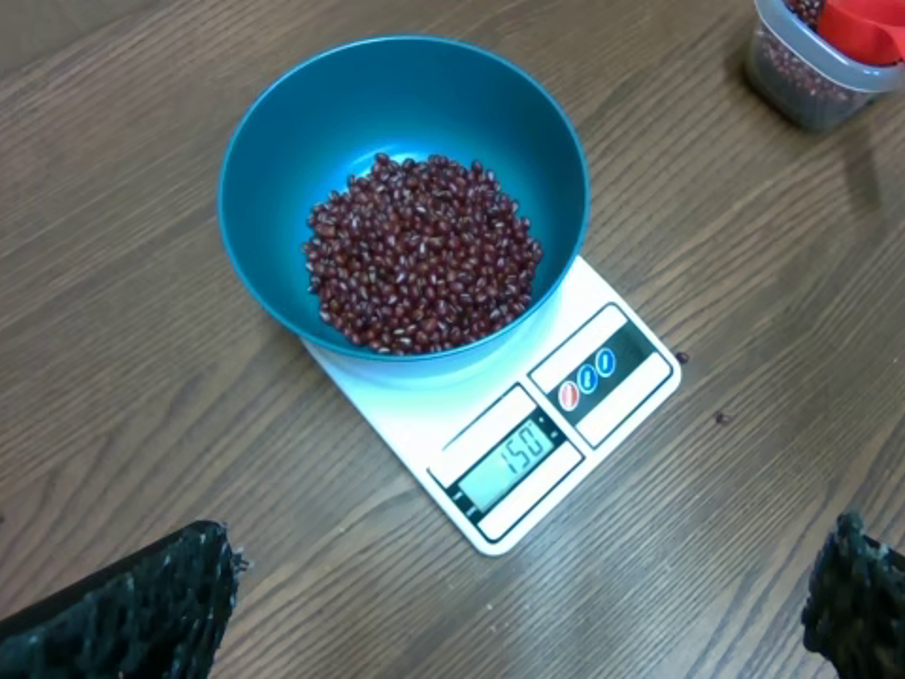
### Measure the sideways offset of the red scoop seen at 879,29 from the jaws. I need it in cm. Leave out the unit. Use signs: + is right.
21

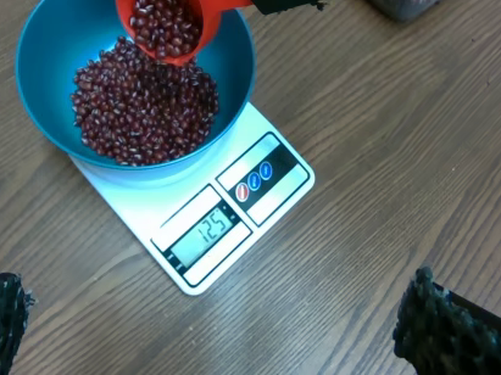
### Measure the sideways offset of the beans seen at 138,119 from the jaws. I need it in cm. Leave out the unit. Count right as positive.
-6

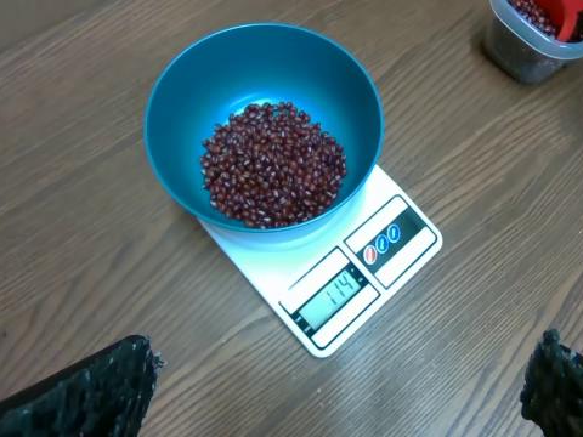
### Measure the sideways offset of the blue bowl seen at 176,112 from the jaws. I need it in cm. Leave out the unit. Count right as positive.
-13

